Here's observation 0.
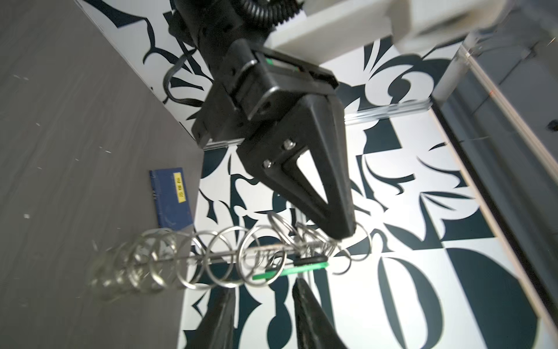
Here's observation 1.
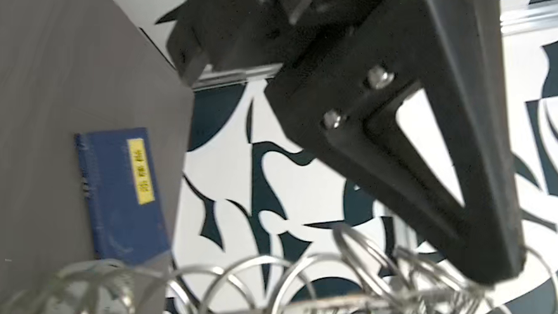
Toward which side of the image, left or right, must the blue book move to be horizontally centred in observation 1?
right

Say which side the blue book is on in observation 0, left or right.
left

